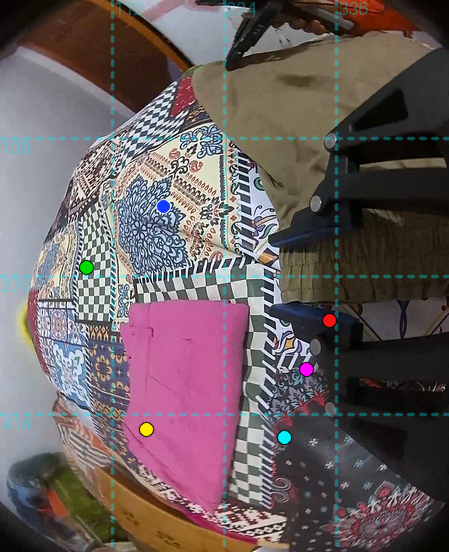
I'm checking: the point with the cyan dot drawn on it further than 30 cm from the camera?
No

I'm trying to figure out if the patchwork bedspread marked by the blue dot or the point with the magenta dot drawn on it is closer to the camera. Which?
point with the magenta dot drawn on it

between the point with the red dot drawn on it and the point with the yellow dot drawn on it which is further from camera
point with the yellow dot drawn on it

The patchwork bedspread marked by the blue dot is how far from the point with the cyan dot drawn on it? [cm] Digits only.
22.3

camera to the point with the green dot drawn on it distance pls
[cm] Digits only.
32.8

